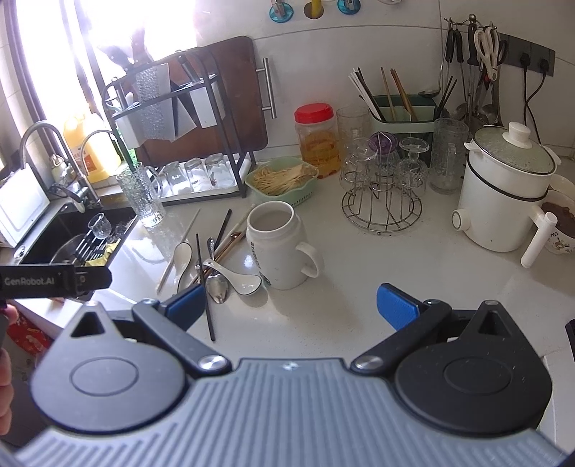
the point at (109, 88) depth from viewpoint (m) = 0.472
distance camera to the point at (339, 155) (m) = 0.660
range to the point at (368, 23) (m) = 0.477
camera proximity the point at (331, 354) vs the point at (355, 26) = point at (331, 354)
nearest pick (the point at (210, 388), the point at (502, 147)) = point at (210, 388)
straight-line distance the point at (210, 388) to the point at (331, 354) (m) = 0.334
